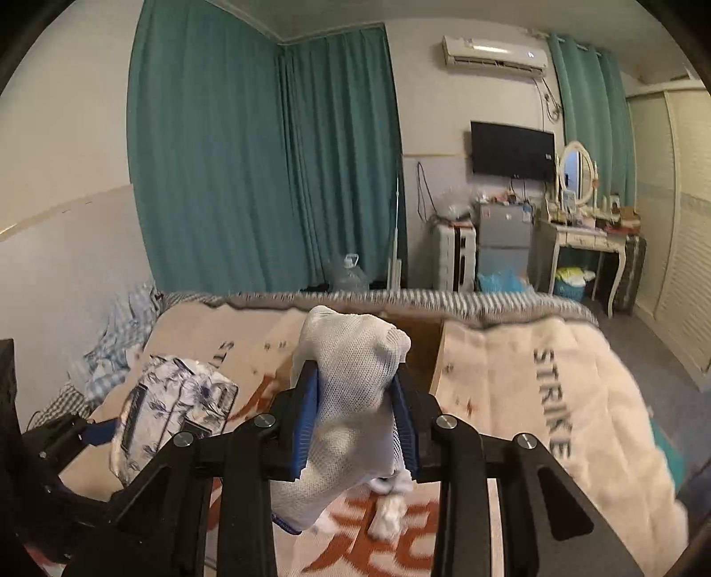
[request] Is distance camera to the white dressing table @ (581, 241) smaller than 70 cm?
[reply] No.
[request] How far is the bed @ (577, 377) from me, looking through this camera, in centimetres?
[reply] 35.2 cm from the camera.
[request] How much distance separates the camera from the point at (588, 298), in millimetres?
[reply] About 1774 mm from the camera.
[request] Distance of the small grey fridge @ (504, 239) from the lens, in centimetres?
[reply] I'd estimate 164.6 cm.
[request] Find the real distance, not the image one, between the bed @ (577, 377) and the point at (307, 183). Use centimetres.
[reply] Best guess: 228.3 cm.
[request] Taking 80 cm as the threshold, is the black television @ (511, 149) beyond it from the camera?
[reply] Yes.
